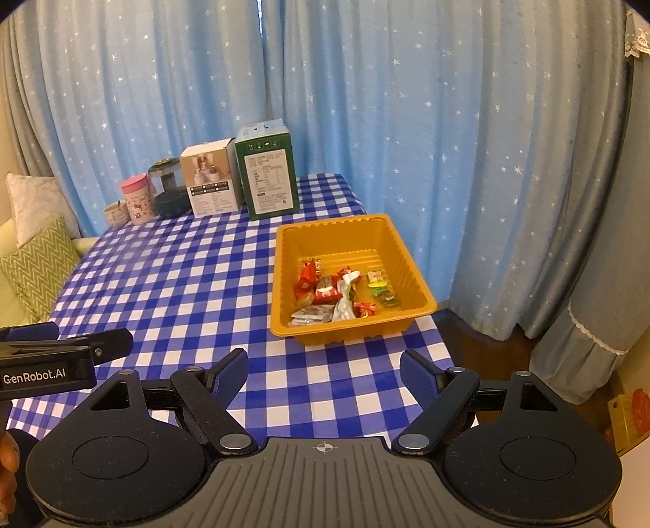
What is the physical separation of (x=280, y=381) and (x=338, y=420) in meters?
0.095

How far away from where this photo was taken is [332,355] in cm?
40.8

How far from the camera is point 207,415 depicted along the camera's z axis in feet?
0.217

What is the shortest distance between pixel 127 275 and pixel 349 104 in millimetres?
786

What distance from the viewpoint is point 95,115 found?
85.2 cm

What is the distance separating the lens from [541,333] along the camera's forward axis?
45.81 inches

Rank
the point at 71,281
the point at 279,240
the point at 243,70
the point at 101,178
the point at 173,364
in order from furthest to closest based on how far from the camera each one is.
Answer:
the point at 101,178
the point at 243,70
the point at 71,281
the point at 279,240
the point at 173,364

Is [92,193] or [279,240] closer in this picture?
[279,240]

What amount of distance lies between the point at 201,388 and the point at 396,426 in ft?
0.990

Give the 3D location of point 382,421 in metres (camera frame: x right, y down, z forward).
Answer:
(0.070, 0.163, 0.325)

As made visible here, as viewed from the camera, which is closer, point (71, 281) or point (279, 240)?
point (279, 240)

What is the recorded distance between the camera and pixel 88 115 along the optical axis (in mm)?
872

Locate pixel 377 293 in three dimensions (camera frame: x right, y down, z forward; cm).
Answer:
(8.6, 2.0, 48.1)

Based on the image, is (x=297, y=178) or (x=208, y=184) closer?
(x=208, y=184)

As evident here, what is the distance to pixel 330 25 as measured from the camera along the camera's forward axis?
0.673m

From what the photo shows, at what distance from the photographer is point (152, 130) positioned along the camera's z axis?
90.8 centimetres

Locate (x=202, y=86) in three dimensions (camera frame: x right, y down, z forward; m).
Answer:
(-0.409, -0.659, 0.825)

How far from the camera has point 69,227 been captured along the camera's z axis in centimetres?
115.3

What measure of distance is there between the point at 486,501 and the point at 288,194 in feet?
2.339

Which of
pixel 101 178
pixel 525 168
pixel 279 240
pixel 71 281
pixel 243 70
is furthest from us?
pixel 101 178

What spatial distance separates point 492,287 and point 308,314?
3.288ft

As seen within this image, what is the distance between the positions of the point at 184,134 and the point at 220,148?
39.0 cm

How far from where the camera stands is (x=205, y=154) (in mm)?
679
